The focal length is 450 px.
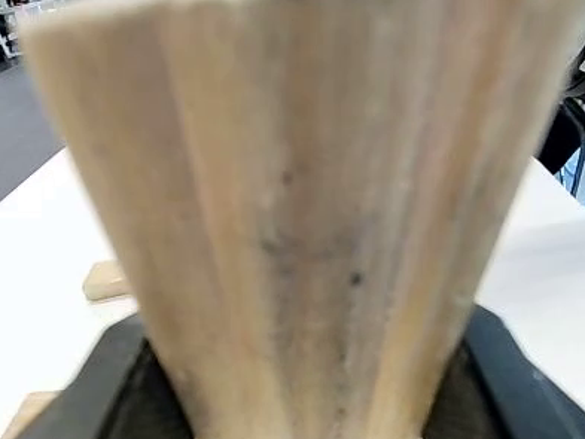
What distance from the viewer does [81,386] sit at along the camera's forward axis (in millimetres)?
58

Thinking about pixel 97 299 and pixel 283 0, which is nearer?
pixel 283 0

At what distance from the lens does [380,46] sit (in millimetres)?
47

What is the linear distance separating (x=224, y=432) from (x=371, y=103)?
54mm

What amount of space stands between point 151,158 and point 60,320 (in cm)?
37.5

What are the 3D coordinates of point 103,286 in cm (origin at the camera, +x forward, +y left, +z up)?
(38.9, 16.8, -5.9)

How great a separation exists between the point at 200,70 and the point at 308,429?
0.167 ft

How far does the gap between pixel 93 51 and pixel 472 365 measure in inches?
2.30

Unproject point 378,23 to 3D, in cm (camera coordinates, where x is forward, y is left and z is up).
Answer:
(4.6, -0.8, 1.8)

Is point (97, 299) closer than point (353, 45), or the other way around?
point (353, 45)

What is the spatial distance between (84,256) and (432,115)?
0.462 meters

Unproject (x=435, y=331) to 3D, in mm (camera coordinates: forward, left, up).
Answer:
(61, -20, -15)

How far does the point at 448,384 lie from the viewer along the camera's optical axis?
0.065 metres

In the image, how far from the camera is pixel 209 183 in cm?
5.2

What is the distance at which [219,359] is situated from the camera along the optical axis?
0.060 m

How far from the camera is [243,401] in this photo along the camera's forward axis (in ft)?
0.208

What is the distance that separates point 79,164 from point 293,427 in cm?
4.7

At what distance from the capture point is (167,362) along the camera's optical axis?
6.3 cm

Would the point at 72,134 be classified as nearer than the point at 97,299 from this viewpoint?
Yes

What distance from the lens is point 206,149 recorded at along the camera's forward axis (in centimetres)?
5.0

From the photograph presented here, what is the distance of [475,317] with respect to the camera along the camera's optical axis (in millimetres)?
68
